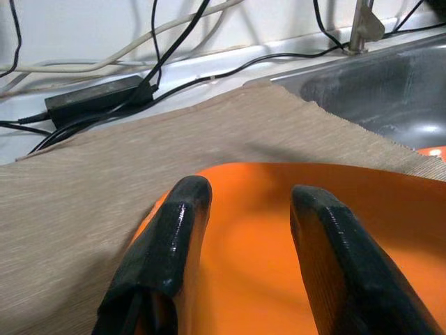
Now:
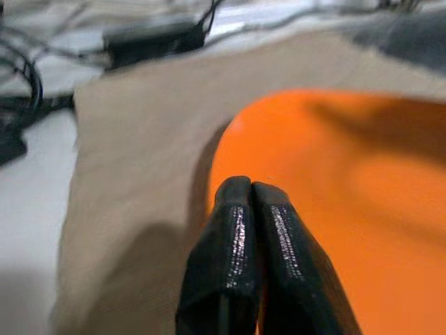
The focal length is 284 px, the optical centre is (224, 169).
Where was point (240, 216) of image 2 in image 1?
on the gripper
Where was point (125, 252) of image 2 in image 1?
out of view
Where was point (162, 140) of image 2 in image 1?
[80, 231]
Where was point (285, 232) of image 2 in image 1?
on the gripper
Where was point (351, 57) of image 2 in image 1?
[294, 111]
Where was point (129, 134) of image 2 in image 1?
[46, 224]
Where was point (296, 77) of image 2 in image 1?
[236, 138]
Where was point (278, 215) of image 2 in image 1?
on the gripper
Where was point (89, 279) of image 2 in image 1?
out of view
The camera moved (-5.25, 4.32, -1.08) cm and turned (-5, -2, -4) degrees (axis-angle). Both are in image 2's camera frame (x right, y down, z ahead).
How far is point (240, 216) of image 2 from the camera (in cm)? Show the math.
Match in image 1: it moves with the camera, so can't triangulate
Depth ≈ 7.1 cm
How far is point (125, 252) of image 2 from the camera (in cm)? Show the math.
Match in image 1: out of view, so can't triangulate
Depth ≈ 14.9 cm
